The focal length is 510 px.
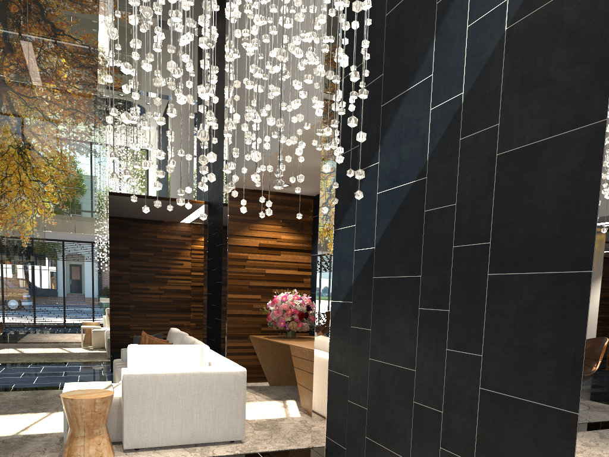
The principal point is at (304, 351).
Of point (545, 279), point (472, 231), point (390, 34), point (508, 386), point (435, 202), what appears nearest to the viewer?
point (545, 279)

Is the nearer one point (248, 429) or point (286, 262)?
point (248, 429)

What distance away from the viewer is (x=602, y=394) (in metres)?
1.93

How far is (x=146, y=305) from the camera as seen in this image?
435 inches

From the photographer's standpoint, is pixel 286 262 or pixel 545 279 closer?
pixel 545 279

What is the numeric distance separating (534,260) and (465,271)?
1.46 feet

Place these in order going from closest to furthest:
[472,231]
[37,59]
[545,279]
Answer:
1. [545,279]
2. [472,231]
3. [37,59]

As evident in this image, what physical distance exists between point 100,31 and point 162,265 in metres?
4.92

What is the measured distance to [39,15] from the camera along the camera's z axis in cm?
647

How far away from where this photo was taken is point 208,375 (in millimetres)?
4372

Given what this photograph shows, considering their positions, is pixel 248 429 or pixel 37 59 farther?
pixel 37 59

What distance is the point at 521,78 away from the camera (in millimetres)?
2273

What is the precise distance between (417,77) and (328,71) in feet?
2.01

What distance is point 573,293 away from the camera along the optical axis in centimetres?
204

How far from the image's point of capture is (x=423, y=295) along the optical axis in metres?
2.97

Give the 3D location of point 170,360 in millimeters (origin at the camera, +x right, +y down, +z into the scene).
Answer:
(-1161, 74, 4460)

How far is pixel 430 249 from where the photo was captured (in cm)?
290

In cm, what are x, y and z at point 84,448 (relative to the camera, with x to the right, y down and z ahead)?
(-168, 73, 390)

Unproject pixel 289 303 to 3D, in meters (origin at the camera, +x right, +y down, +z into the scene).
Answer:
(-0.19, -0.63, 6.71)

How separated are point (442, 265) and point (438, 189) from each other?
0.42 m

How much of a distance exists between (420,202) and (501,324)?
3.20ft

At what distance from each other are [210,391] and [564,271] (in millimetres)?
3044

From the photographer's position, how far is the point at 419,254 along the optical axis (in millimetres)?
2999
